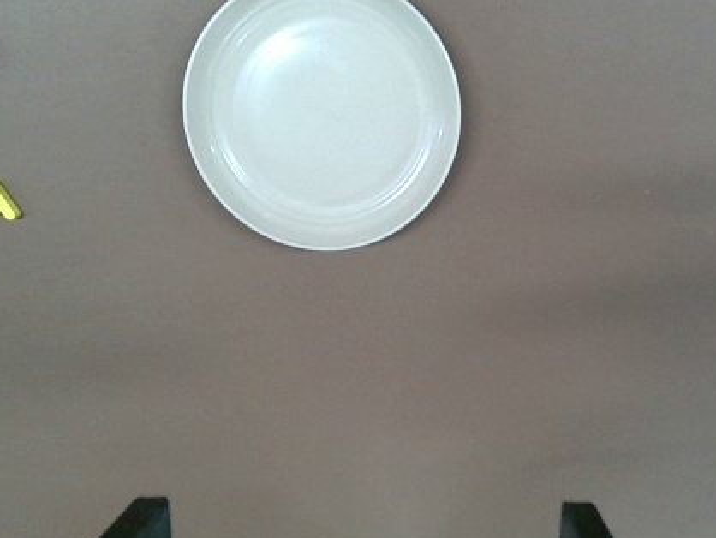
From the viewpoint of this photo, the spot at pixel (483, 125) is 49.9 cm away.
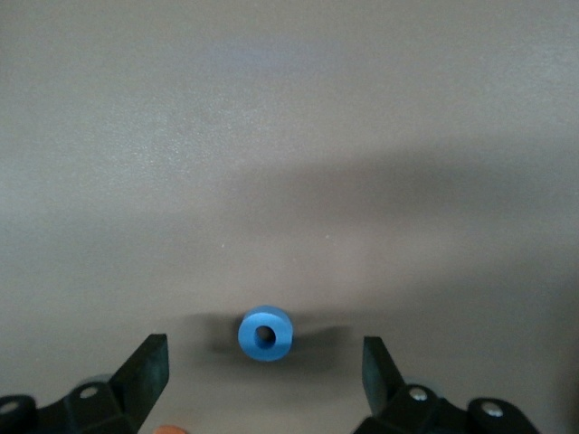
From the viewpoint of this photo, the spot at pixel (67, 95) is 16.0 cm away.
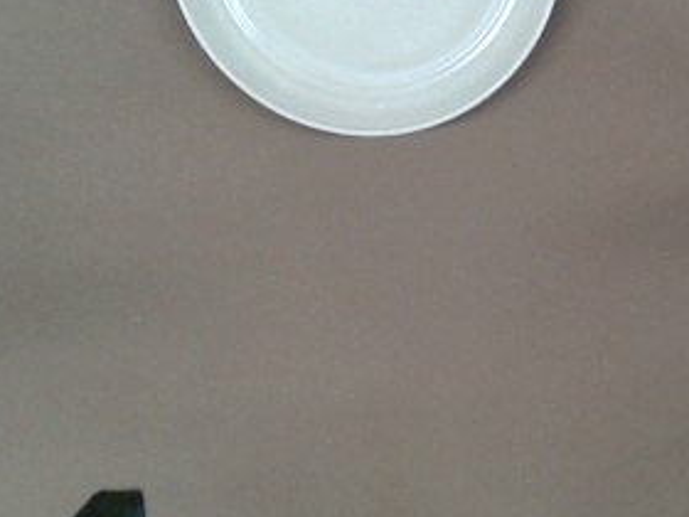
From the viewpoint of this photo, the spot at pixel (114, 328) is 60.3 cm away.
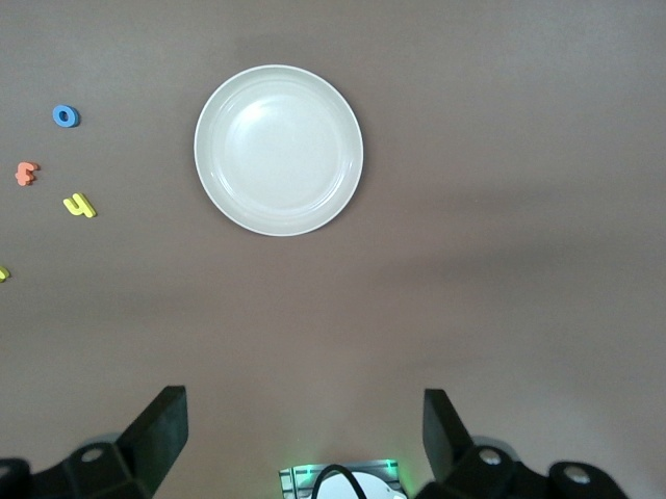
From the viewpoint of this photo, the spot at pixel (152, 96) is 47.3 cm away.
